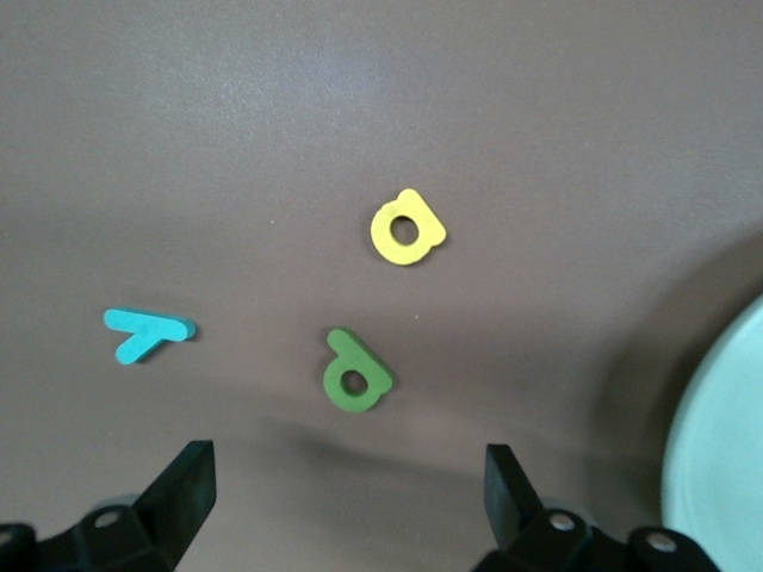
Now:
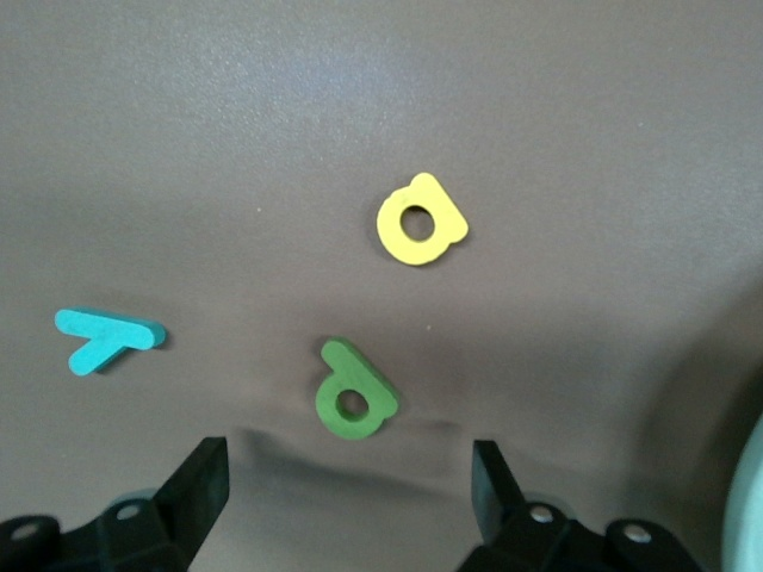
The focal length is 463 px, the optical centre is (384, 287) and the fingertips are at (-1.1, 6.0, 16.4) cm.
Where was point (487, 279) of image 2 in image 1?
[463, 275]
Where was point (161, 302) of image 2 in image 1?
[191, 301]
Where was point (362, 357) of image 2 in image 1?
[361, 343]
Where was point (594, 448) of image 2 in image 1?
[557, 418]
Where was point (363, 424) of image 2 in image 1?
[363, 399]
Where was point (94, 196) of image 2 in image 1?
[134, 213]
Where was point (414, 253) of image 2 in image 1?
[402, 255]
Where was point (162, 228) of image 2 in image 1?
[191, 239]
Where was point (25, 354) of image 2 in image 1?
[78, 348]
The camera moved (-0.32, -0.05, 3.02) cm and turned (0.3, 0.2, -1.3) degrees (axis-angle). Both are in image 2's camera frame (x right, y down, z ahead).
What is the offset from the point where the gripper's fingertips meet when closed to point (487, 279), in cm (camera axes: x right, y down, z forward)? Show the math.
Same point in image 1: (463, 275)
Lens distortion: small
Corrected for the turn = (463, 275) rotated by (-0.3, -0.2, 1.3) degrees = (462, 279)
Shift in x = 462 - 487 = -25 px
Pixels from centre = 462 - 384 = 78 px
Depth = (focal length * move right - pixels from centre * move ahead) / shift = (463 * (-0.32) - 78 * 3.02) / (-25) = (-148.16 - 235.56) / (-25) = -383.72 / (-25) = 15.3 cm
Right of the camera = (x - centre x) * depth / focal length = (487 - 384) * 15.3 / 463 = 3.4 cm
Down from the camera = (y - centre y) * depth / focal length = (279 - 287) * 15.3 / 463 = -0.3 cm
From the fingertips = (right, down, depth) - fingertips = (3.4, -0.3, 15.3) - (-1.1, 6.0, 16.4) = (4.5, -6.3, -1.1) cm
Would the fingertips close on that exact spot? no
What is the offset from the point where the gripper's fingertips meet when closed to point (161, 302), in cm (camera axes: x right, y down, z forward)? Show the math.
Same point in image 1: (191, 301)
Lens distortion: small
Corrected for the turn = (191, 301) rotated by (-0.3, -0.2, 1.3) degrees = (189, 299)
Shift in x = 189 - 161 = 28 px
Pixels from centre = 189 - 384 = -195 px
Depth = (focal length * move right - pixels from centre * move ahead) / shift = (463 * (-0.32) - (-195) * 3.02) / 28 = (-148.16 - (-588.9)) / 28 = 440.74 / 28 = 15.7 cm
Right of the camera = (x - centre x) * depth / focal length = (161 - 384) * 15.7 / 463 = -7.6 cm
Down from the camera = (y - centre y) * depth / focal length = (302 - 287) * 15.7 / 463 = 0.5 cm
From the fingertips = (right, down, depth) - fingertips = (-7.6, 0.5, 15.7) - (-1.1, 6.0, 16.4) = (-6.5, -5.5, -0.7) cm
Would the fingertips close on that exact spot? no
